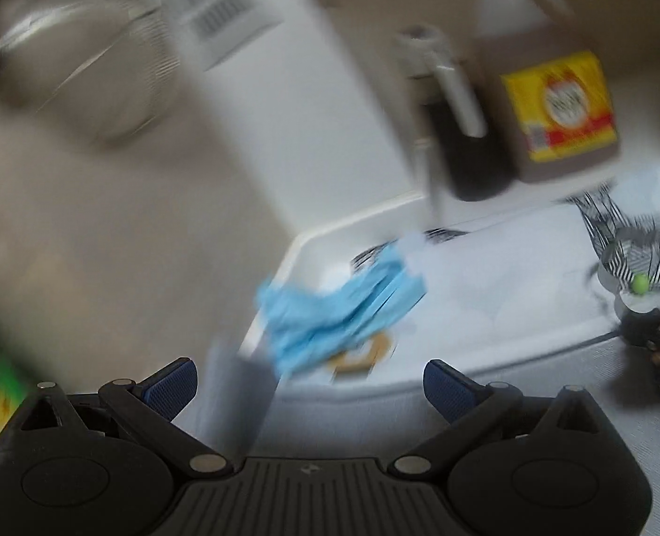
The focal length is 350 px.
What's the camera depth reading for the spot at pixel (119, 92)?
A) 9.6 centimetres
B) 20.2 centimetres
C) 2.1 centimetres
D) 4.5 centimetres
B
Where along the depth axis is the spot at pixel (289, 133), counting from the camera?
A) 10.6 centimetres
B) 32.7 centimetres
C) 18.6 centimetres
B
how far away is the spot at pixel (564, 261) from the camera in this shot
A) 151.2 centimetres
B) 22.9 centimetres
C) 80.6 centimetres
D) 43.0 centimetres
B
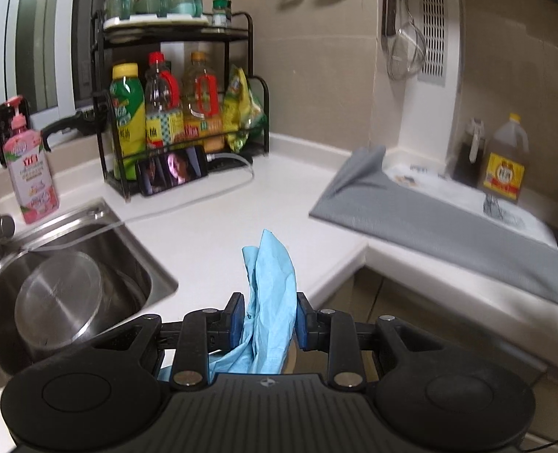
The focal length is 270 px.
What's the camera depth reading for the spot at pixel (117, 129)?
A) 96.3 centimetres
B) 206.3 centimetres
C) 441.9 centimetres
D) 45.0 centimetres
D
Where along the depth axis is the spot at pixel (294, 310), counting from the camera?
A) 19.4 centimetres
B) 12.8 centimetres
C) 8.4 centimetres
B
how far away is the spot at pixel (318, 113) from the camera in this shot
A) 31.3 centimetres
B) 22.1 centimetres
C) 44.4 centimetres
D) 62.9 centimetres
D
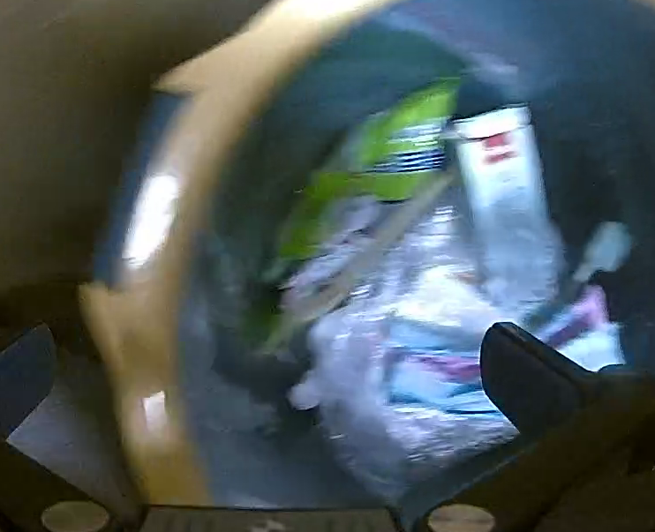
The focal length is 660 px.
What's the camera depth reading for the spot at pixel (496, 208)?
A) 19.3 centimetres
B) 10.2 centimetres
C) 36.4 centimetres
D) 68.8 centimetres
C
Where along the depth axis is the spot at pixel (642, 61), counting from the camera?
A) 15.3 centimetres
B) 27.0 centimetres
B
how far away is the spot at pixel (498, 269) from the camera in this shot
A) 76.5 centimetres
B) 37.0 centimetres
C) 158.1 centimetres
B
